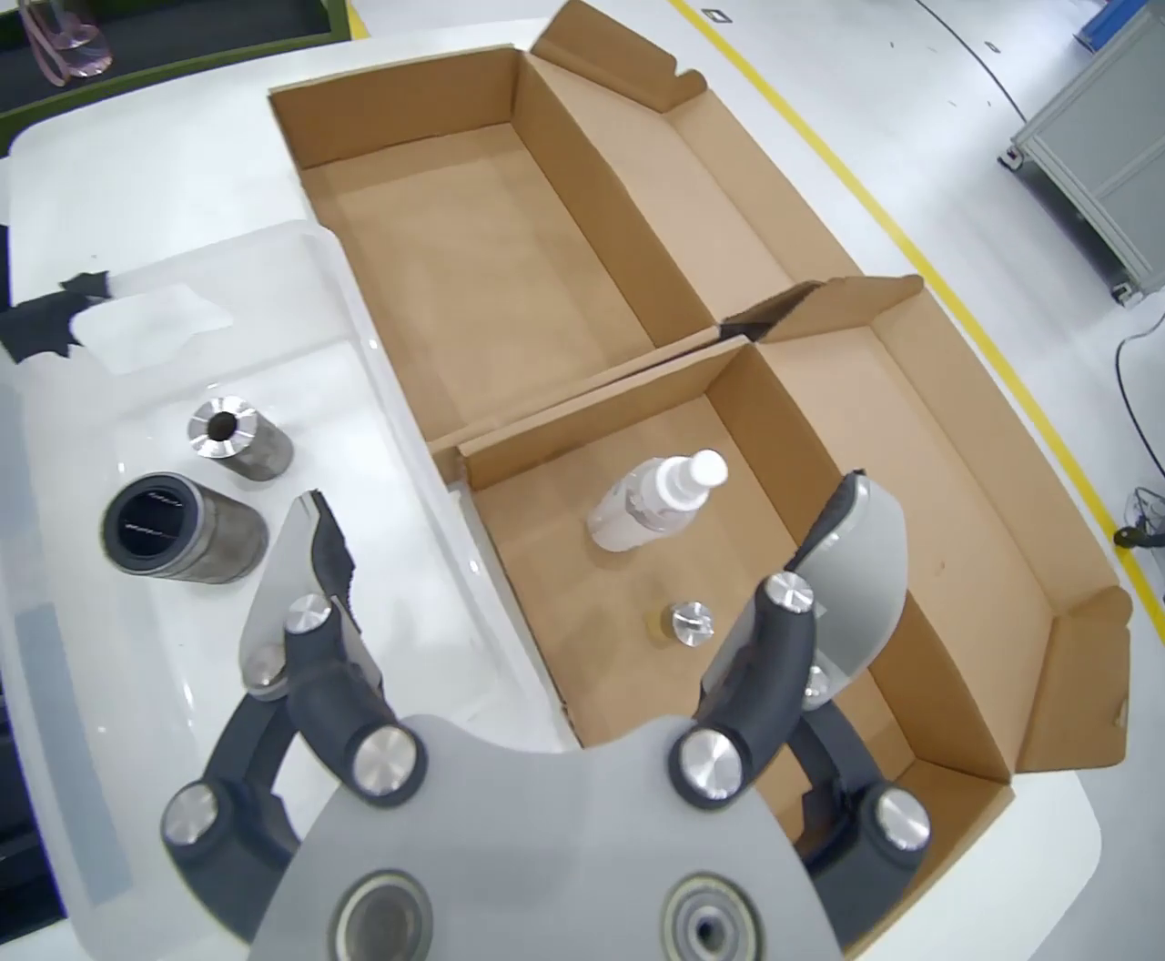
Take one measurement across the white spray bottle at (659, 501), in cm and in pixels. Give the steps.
True size: about 3.8 cm
Opposite edges: (634, 469), (681, 530)
Size in the image = sqrt((681 - 634)^2 + (530 - 469)^2) = 77 px
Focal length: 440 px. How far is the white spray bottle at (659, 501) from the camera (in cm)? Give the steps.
Depth = focal length * true size / size in the image = 440 * 3.8 / 77 = 21.7 cm
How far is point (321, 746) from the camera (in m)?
0.06
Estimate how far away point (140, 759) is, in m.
0.22
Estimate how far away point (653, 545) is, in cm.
30.3
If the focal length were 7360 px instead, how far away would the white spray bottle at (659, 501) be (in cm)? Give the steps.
Depth = focal length * true size / size in the image = 7360 * 3.8 / 77 = 363.2 cm
